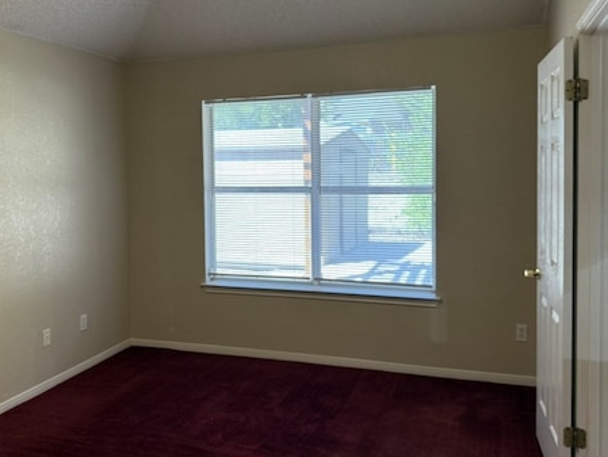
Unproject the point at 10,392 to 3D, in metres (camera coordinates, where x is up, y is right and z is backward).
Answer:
(-1.02, -1.84, -3.58)

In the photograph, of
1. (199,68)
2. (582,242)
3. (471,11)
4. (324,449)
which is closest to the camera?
(582,242)

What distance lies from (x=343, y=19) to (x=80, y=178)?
2.18 metres

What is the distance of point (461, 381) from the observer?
4.12 meters

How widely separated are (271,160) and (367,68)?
0.99 metres

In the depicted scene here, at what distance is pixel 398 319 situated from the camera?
4.25 meters

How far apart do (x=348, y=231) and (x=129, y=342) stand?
6.75ft

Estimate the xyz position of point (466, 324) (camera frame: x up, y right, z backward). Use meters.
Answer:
(-0.65, 1.10, -4.14)

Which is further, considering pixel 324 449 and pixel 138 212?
pixel 138 212

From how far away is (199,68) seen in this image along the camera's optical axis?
449 cm

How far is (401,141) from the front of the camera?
165 inches

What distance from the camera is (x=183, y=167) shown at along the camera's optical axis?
4604mm

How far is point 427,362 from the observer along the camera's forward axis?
424 cm

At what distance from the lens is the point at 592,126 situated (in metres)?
2.42

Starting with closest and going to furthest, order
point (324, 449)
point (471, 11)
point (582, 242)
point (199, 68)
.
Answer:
point (582, 242) → point (324, 449) → point (471, 11) → point (199, 68)

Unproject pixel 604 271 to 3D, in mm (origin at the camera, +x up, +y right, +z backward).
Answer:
(-168, 1191, -2452)

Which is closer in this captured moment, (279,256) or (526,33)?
(526,33)

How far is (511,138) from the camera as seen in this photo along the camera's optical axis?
3.93 meters

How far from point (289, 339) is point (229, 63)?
2.17 m

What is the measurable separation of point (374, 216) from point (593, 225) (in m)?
1.98

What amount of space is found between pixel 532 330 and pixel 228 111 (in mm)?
2666

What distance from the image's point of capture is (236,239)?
15.3ft
